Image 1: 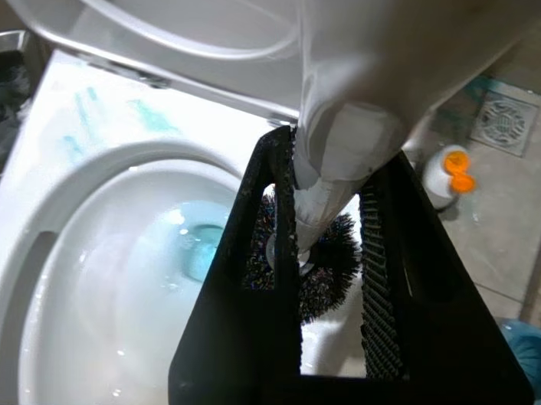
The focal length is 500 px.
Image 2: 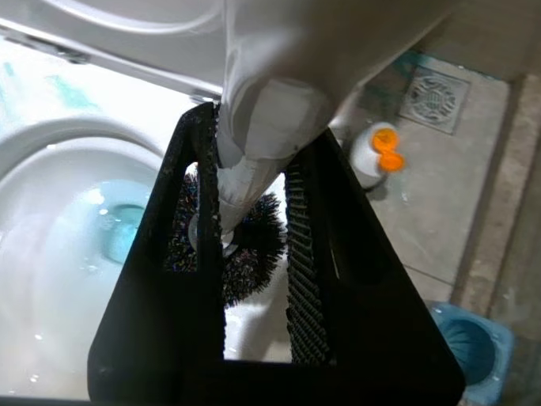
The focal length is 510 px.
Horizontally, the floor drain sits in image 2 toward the right.
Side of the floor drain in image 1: right.
